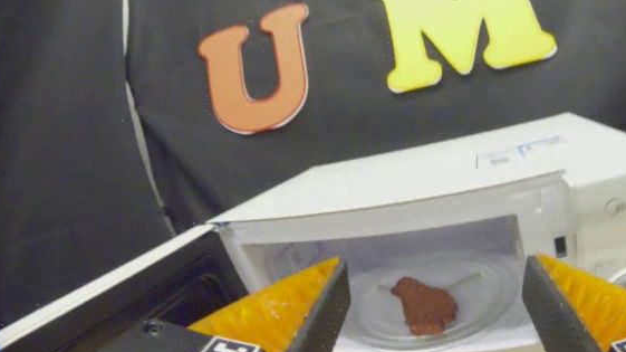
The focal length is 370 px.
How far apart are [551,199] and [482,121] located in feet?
1.551

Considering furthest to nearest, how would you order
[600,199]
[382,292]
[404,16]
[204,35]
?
[204,35], [404,16], [382,292], [600,199]

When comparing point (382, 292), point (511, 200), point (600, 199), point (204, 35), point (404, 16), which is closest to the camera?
point (600, 199)

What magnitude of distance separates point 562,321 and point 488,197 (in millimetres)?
166

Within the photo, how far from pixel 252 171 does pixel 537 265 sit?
773 millimetres

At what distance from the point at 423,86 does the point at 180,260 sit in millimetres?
587

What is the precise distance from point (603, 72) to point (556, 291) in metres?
0.681

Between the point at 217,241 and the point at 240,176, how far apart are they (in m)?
0.534

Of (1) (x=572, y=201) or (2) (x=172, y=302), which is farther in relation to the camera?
(2) (x=172, y=302)

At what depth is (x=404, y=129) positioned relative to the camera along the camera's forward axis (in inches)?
27.78

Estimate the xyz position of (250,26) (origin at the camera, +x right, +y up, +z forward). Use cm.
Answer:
(-17.2, 39.4, 79.4)

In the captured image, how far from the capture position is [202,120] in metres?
0.881

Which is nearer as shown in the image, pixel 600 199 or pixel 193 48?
pixel 600 199

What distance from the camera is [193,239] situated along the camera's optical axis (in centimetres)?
32.6

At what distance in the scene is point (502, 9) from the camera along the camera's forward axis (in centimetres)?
56.9

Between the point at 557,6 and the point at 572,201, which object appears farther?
the point at 557,6

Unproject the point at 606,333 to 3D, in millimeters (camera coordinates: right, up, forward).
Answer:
(79, -59, 71)

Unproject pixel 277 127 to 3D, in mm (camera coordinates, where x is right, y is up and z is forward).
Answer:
(-84, 121, 814)

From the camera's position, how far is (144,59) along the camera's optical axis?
36.08 inches

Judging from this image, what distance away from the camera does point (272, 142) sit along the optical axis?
82.5 cm

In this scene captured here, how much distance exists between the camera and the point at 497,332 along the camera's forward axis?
0.315 m

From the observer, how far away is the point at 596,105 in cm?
52.8

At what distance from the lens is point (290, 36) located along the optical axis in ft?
2.504
